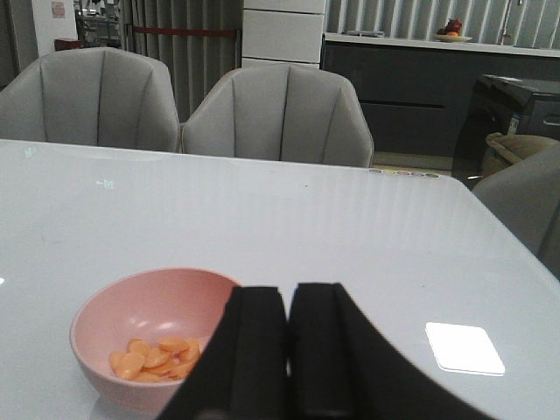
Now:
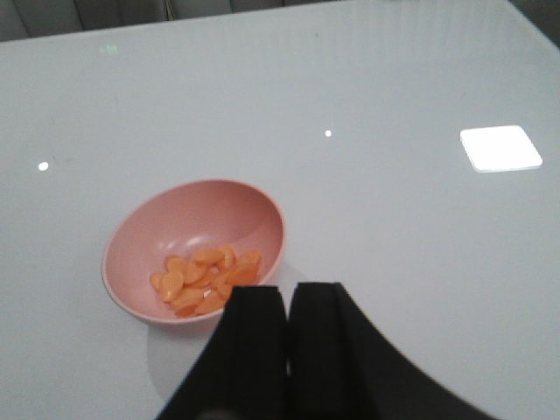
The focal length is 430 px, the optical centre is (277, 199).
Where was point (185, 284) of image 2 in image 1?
[144, 367]
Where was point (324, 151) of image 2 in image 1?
[300, 273]
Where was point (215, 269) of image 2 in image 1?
[177, 360]
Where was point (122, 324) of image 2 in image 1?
[66, 398]
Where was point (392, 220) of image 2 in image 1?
hidden
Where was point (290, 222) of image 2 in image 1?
hidden
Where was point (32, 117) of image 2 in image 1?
[31, 201]
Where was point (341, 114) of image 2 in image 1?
[320, 246]
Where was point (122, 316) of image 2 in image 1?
[68, 390]
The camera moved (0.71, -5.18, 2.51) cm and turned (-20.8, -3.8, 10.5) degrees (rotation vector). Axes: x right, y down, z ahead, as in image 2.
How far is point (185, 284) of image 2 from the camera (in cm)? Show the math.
Match in image 1: (144, 367)
Lens distortion: small
With the camera's turn undone = (144, 367) rotated by (20.8, 3.8, -10.5) degrees = (200, 219)
Disparity in y = 219 - 284 = -65 px
Pixels from centre = 219 - 199 = 20 px
Depth = (focal length × move down - pixels from centre × move ahead) / disparity = (430 × (-5.18) - 20 × 2.51) / (-65) = (-2227.4 - 50.2) / (-65) = -2277.6 / (-65) = 35.0 cm
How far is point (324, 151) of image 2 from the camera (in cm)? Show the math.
Match in image 1: (300, 273)
Lens distortion: small
With the camera's turn undone = (300, 273) rotated by (20.8, 3.8, -10.5) degrees = (328, 108)
Disparity in y = 108 - 151 = -43 px
Pixels from centre = 108 - 199 = -91 px
Depth = (focal length × move down - pixels from centre × move ahead) / disparity = (430 × (-5.18) - (-91) × 2.51) / (-43) = (-2227.4 - (-228.41)) / (-43) = -1998.99 / (-43) = 46.5 cm
